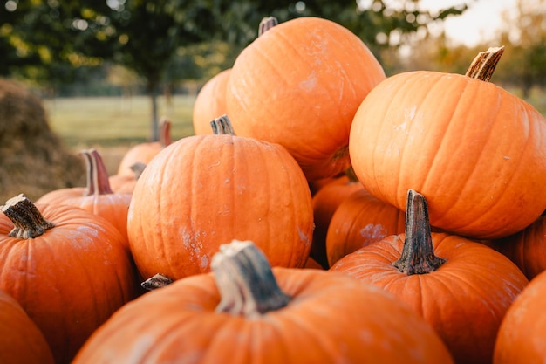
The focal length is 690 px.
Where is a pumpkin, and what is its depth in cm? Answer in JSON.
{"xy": [218, 203], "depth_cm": 98.0}
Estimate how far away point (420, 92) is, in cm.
102.0
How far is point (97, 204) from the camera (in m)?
1.275
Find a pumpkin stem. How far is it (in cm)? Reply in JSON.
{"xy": [418, 239], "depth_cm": 94.0}
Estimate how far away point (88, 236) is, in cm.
101.0
